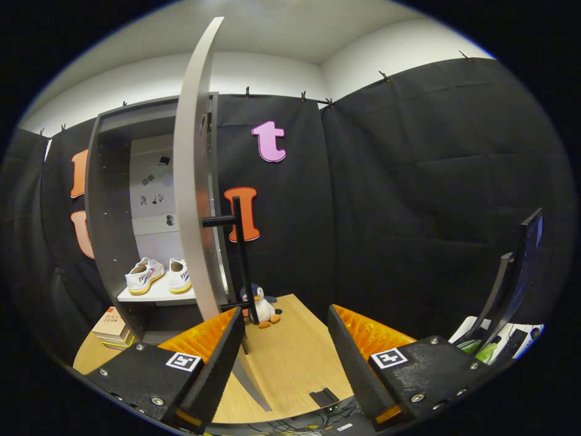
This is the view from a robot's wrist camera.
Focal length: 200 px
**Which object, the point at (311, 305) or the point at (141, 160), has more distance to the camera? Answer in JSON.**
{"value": "point at (311, 305)"}

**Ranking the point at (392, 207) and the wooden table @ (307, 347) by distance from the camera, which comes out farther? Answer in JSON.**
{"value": "point at (392, 207)"}

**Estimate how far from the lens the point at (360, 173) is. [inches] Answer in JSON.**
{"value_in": 42.3}

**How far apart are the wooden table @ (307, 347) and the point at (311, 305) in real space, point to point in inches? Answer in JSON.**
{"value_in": 30.4}

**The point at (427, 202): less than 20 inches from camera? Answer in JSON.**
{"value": false}

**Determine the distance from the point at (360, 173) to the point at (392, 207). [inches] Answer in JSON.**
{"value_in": 12.0}

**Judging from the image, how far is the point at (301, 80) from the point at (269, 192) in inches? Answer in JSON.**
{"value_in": 42.3}

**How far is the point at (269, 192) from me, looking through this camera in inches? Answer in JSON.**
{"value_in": 45.8}

